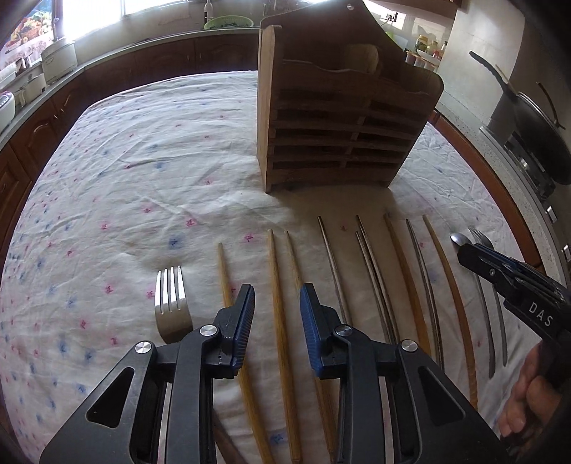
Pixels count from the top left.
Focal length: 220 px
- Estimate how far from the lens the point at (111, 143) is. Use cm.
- 22.5 cm.
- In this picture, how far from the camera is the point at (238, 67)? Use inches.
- 38.7 in.
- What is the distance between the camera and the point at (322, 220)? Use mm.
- 184 mm.
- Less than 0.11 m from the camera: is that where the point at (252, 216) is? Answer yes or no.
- No.
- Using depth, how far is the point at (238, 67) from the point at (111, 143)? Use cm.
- 112.2 cm.
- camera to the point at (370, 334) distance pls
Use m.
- 0.134 m.
